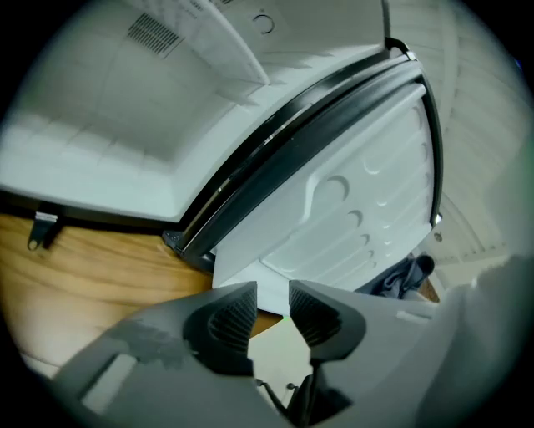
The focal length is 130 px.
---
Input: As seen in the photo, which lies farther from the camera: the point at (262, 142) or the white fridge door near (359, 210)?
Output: The white fridge door near (359, 210) is deeper.
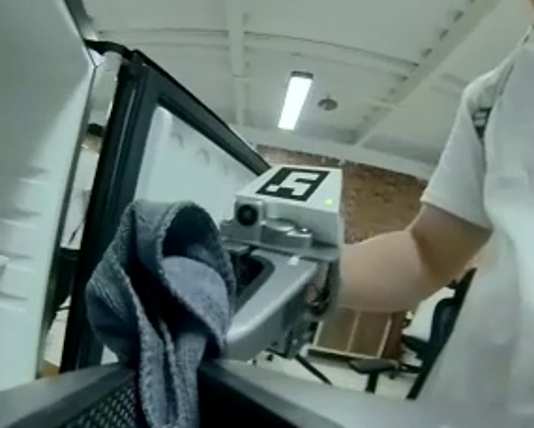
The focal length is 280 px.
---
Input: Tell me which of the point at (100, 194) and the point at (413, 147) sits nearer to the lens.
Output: It's the point at (100, 194).
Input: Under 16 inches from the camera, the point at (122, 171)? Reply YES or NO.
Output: YES.
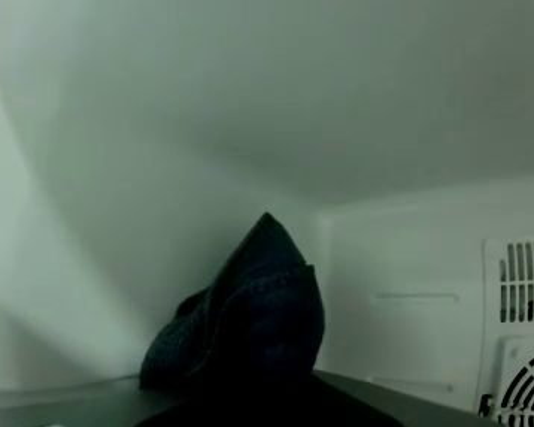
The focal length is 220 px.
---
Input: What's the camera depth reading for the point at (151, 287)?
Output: The point at (151, 287) sits about 3.1 inches away.
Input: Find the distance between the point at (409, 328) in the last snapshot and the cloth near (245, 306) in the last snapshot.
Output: It's about 4.4 inches.
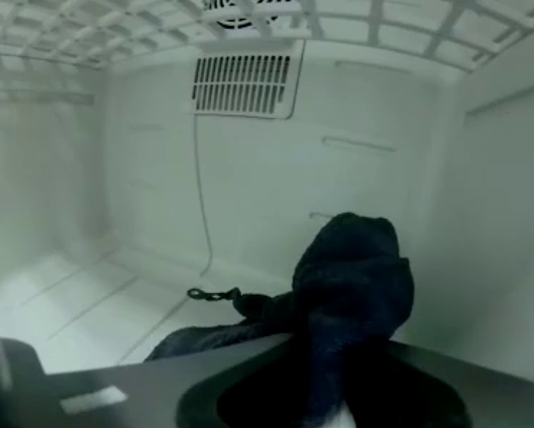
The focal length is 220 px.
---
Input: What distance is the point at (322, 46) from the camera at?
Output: 5.6 inches, roughly.
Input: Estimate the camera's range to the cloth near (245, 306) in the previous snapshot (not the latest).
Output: It's 3.5 inches away.
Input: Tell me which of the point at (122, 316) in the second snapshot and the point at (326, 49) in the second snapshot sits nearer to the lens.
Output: The point at (122, 316) in the second snapshot is nearer.
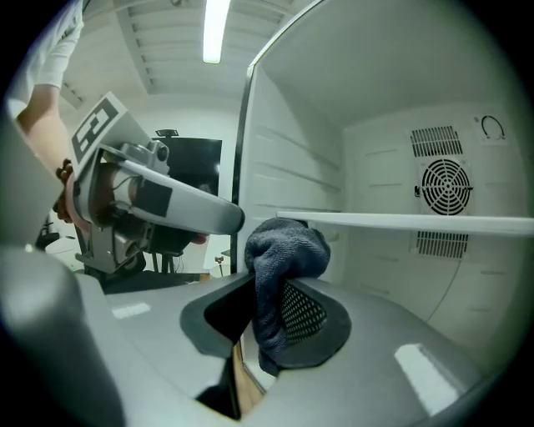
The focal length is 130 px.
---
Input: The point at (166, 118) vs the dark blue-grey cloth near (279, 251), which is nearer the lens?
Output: The dark blue-grey cloth near (279, 251) is closest.
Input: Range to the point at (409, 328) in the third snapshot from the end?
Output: Looks like 4.6 inches.
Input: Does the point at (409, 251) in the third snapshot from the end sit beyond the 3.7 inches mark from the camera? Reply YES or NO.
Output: YES.
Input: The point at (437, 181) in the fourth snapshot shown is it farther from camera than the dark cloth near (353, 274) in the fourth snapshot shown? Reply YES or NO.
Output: YES.
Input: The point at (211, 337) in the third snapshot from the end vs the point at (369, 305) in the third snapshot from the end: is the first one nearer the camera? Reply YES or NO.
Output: YES.
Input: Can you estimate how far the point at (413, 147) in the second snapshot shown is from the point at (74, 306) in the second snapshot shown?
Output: I'd say 174.5 inches.
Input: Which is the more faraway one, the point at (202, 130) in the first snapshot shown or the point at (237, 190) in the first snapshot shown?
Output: Looks like the point at (202, 130) in the first snapshot shown.
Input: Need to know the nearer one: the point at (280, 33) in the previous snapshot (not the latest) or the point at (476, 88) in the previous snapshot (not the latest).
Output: The point at (476, 88) in the previous snapshot (not the latest) sits closer.
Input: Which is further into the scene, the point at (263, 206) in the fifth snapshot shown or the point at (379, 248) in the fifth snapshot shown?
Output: Probably the point at (379, 248) in the fifth snapshot shown.
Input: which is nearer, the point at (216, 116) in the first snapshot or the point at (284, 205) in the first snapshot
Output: Closer: the point at (284, 205) in the first snapshot
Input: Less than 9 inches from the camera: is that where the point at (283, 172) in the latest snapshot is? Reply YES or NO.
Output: YES.
